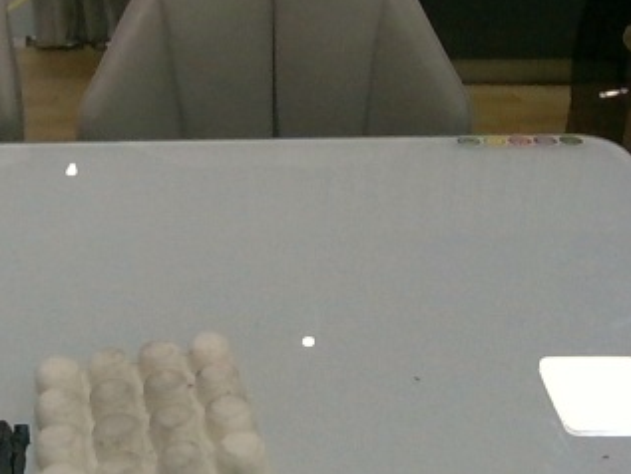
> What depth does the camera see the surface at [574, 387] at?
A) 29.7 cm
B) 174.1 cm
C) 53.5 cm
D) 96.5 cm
C)
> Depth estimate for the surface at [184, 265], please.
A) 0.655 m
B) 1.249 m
A)
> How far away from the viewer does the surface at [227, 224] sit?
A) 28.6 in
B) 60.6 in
A)
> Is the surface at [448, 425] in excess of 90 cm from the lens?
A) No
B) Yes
A)
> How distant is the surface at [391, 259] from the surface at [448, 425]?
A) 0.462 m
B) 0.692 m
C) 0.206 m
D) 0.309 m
C)
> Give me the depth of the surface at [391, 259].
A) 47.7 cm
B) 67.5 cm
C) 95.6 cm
B)
